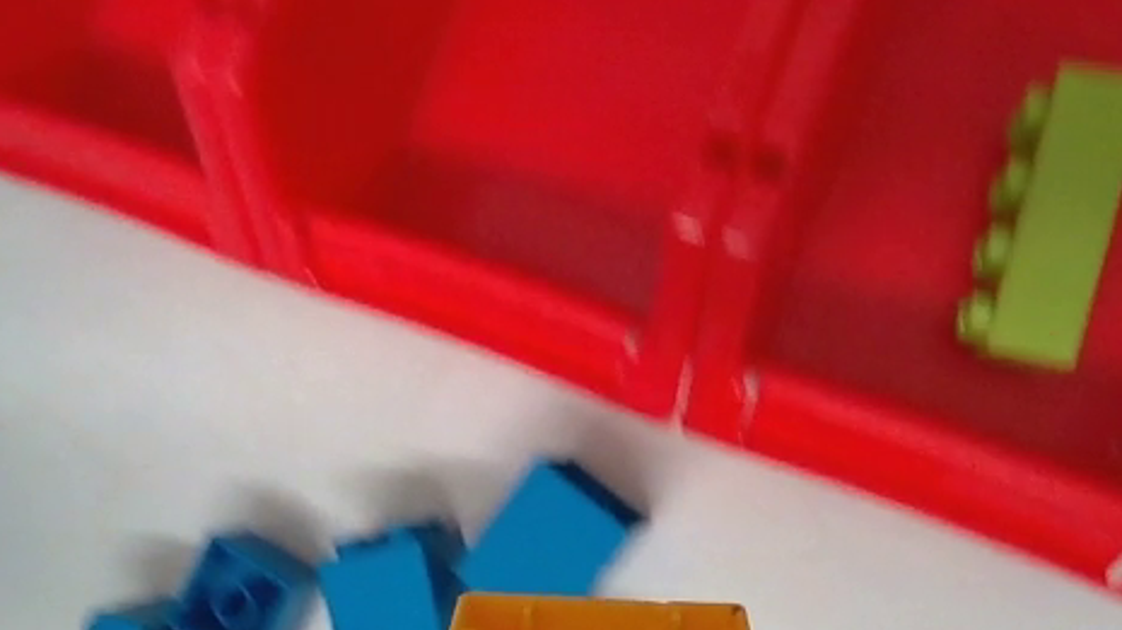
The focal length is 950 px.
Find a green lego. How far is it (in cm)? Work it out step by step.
Location: (1055, 196)
Edges: (1010, 361), (1091, 66)
Apparent size = sqrt((1091 - 1010)^2 + (361 - 66)^2) = 306 px
Actual size: about 6.7 cm
Depth = focal length * actual size / apparent size = 950 * 6.7 / 306 = 20.8 cm
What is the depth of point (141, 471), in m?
0.309
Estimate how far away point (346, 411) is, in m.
0.291
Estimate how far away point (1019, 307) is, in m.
0.213
